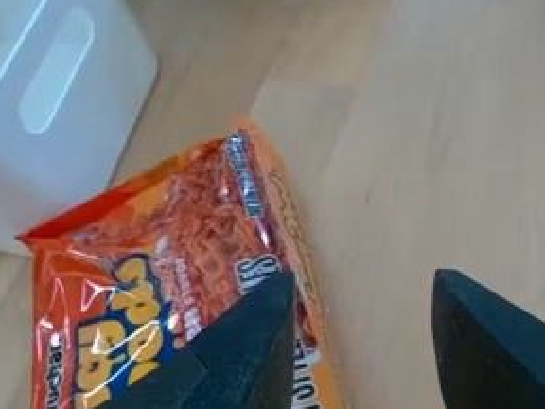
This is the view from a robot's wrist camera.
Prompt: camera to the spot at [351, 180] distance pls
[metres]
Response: ~0.252 m.

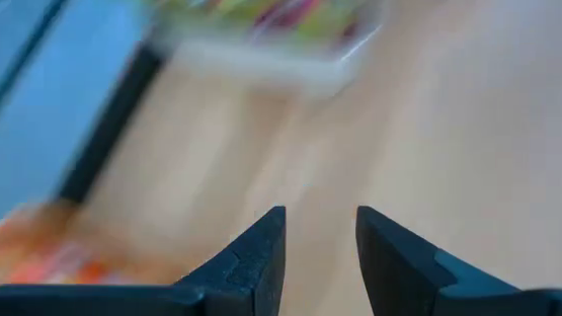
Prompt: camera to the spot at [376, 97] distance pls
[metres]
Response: ~0.305 m.

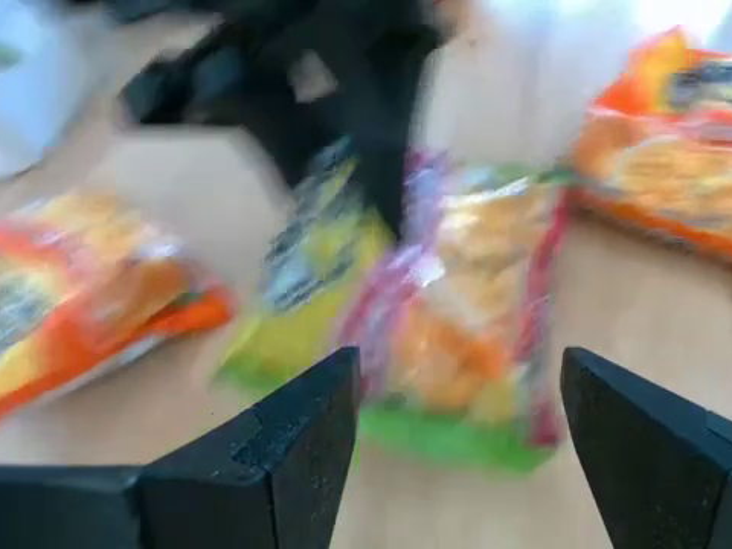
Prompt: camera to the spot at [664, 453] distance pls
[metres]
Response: ~0.065 m.

